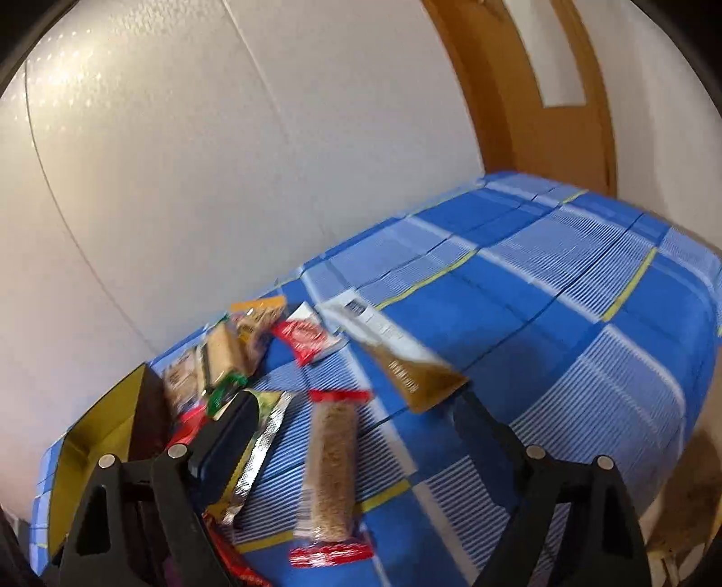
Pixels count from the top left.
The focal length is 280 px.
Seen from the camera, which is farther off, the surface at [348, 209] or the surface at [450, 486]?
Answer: Farther: the surface at [348, 209]
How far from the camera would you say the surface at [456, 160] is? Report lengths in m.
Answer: Its depth is about 0.454 metres.
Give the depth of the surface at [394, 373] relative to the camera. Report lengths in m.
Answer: The surface at [394, 373] sits about 0.184 metres away.
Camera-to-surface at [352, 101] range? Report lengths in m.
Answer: Around 0.344 metres.
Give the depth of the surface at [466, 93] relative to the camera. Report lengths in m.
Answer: Its depth is about 0.389 metres.
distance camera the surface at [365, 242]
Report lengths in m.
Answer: Roughly 0.369 metres from the viewpoint.
